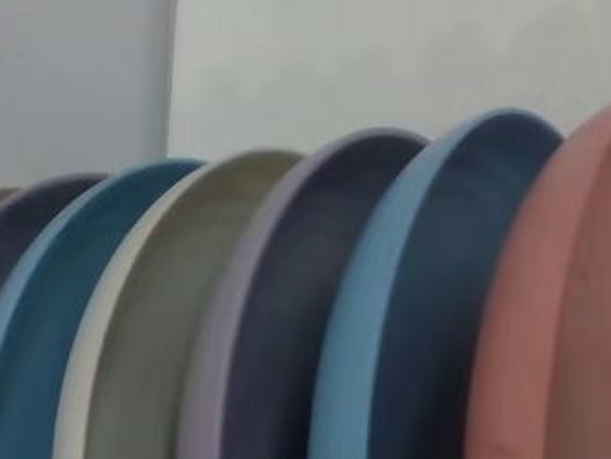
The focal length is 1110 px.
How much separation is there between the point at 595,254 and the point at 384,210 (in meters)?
0.071

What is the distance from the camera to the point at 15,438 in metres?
0.283

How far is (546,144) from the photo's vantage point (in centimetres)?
31.4

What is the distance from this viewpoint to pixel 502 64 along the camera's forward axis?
1.522ft

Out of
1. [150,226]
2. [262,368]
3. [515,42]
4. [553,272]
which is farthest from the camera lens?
[515,42]

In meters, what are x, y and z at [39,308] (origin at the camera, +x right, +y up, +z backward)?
(-0.071, -0.021, -0.296)

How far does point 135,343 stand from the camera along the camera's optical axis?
284mm

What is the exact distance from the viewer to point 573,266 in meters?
0.229

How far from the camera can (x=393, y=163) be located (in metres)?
0.316

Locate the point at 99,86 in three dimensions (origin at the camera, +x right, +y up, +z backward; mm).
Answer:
(-95, 65, -514)

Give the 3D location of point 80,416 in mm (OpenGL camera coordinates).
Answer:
(-55, -46, -268)

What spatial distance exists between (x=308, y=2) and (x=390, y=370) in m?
0.301

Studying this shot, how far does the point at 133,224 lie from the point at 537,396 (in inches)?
5.85

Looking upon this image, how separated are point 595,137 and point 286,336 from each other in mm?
85

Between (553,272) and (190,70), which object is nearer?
(553,272)

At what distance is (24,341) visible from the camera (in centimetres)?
29.1

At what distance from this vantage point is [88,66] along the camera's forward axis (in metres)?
0.510

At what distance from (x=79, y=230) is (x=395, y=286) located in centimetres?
10.6

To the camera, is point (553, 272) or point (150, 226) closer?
point (553, 272)

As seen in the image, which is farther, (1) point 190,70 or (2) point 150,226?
(1) point 190,70

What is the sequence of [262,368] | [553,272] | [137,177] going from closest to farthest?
[553,272] < [262,368] < [137,177]

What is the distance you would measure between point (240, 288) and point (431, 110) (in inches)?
9.24

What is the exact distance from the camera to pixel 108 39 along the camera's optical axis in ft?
1.709
